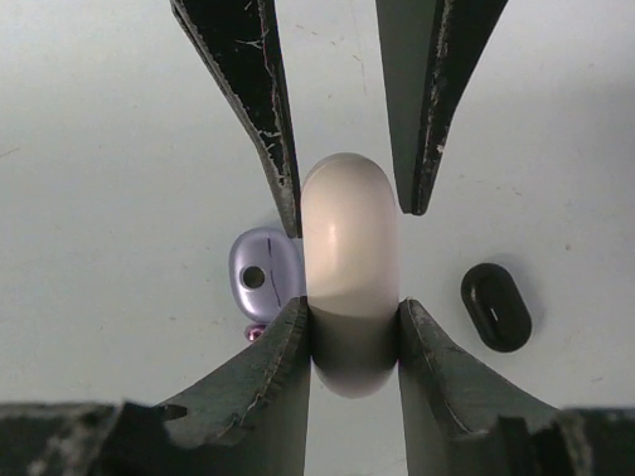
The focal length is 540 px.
[request] Planning a pinch grasp on the black case: how wide is it? Tell me briefly.
[reply] 4.0 cm
[request] Along its longest axis, how long is the black case? Tell me briefly.
[reply] My estimate is 6.6 cm.
